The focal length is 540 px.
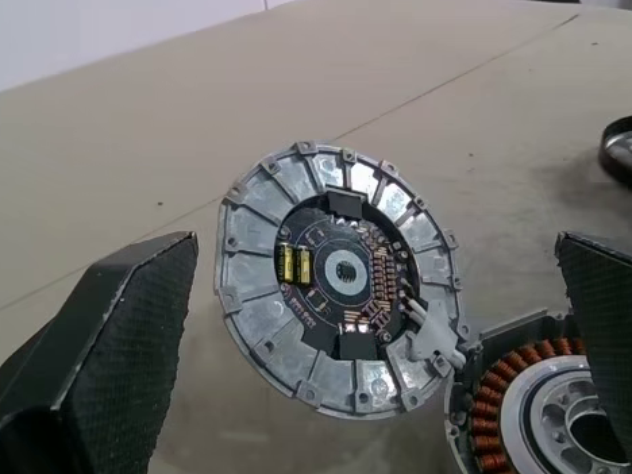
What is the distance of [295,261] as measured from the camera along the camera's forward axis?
11.3 centimetres

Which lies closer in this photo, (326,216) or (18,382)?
(18,382)

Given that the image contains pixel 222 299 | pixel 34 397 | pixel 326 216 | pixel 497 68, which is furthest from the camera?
pixel 497 68

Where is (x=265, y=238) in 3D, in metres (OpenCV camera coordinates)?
(-0.010, 0.000, 0.106)

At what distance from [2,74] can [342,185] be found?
0.460 m

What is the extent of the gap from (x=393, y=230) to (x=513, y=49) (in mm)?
371

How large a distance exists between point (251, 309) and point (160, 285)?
0.017 meters

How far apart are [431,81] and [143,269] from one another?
0.344m

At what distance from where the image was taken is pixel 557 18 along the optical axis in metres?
0.508

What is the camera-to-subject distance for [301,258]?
0.113 metres

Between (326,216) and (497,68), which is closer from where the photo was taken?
(326,216)

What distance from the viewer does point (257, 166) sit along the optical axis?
0.377 ft

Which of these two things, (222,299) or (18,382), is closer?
(18,382)

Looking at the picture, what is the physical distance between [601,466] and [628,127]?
0.738 feet

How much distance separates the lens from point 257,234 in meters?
0.106

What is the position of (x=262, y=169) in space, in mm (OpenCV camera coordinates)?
(-11, -15, 115)

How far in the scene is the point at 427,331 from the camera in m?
0.119

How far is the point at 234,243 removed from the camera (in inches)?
3.88

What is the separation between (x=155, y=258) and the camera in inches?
3.23

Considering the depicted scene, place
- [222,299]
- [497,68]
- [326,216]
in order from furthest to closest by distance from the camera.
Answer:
[497,68], [326,216], [222,299]

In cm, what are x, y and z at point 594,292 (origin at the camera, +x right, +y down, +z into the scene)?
(4.5, 0.9, 8.5)

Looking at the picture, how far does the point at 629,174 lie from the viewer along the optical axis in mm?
237
